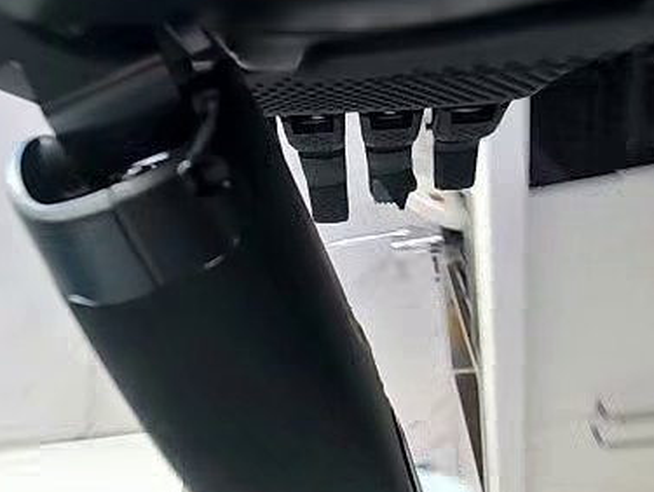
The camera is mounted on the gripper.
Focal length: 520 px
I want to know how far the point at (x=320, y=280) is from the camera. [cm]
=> The depth is 7.3 centimeters.
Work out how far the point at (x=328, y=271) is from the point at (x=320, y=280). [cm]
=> Looks like 0.4 centimeters.
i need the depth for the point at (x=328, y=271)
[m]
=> Looks like 0.077 meters.
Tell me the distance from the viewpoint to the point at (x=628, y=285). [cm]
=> I'd estimate 67.6 centimeters.
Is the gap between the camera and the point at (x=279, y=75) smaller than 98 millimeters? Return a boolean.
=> true
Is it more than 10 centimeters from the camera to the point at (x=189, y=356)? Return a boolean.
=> false
